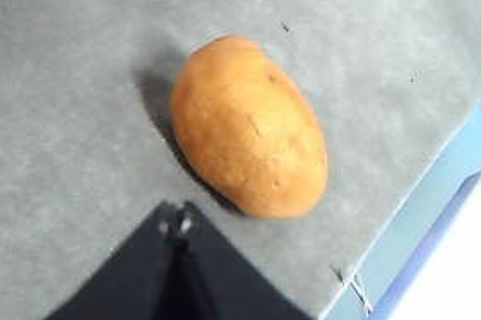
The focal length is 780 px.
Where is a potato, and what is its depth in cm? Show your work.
Pixel: (249, 130)
Edges: (183, 65), (317, 199)
Size in pixels = √((317 - 183)² + (199 - 65)²) = 190 px
True size ≈ 8.9 cm
Depth = focal length · true size / size in pixels = 780 · 8.9 / 190 = 36.5 cm
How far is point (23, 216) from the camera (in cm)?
30.7
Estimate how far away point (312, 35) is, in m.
0.510
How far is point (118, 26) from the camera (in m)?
0.399
